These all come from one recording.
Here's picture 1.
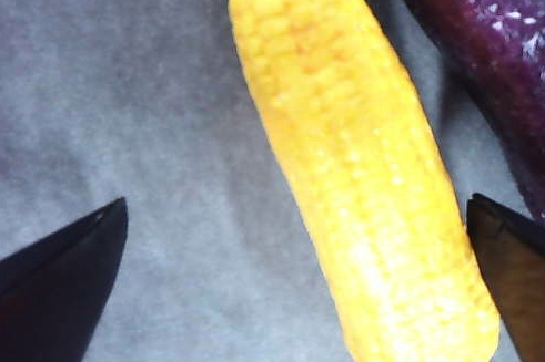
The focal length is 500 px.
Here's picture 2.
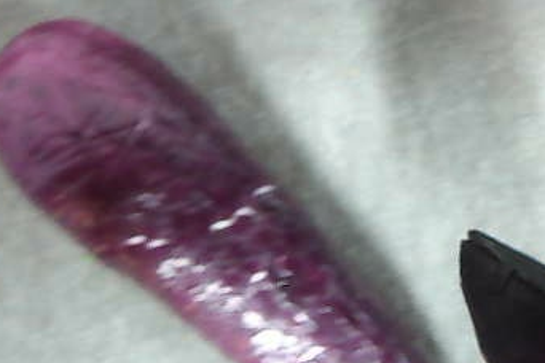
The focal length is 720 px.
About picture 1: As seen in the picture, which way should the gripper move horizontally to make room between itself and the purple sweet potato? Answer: left
